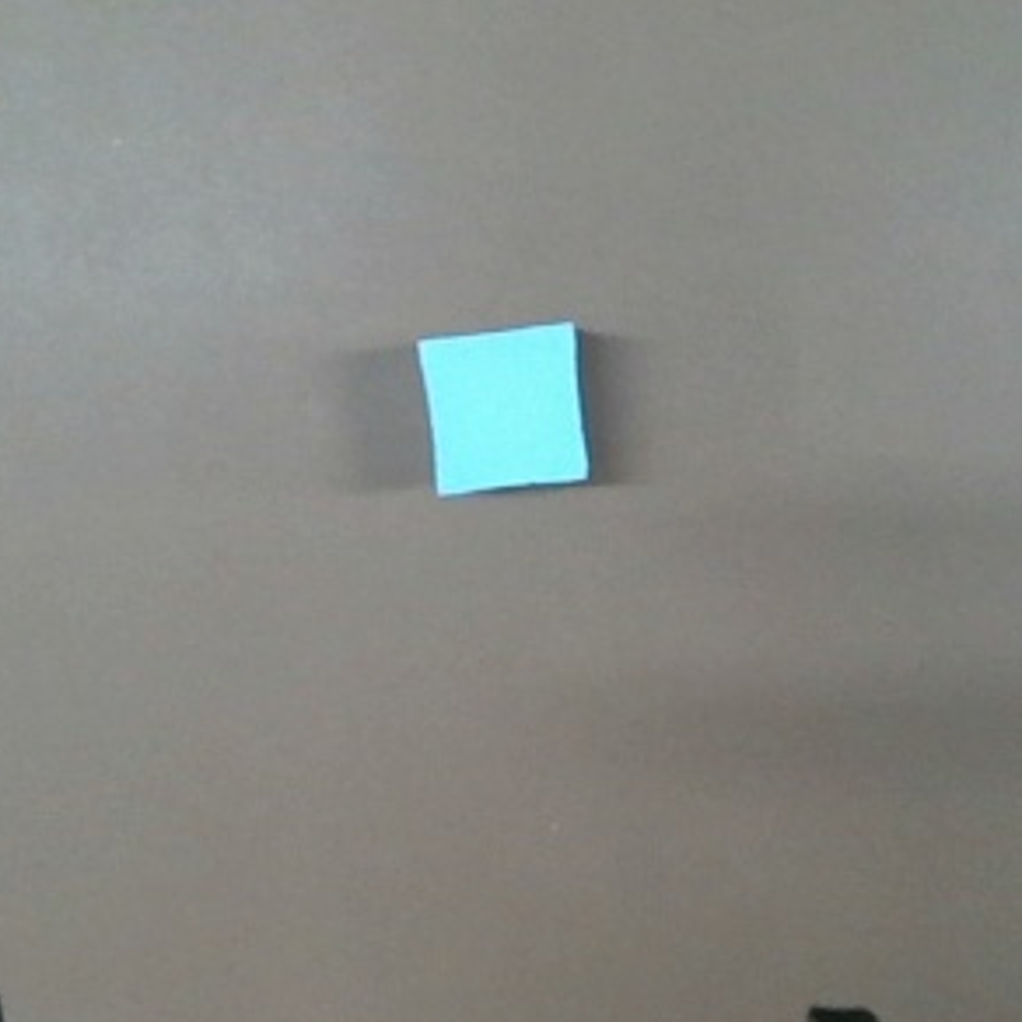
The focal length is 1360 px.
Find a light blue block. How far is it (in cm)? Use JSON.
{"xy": [498, 390], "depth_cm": 52.4}
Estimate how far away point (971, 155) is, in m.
0.571
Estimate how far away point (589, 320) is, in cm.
58.1
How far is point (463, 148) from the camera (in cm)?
57.1
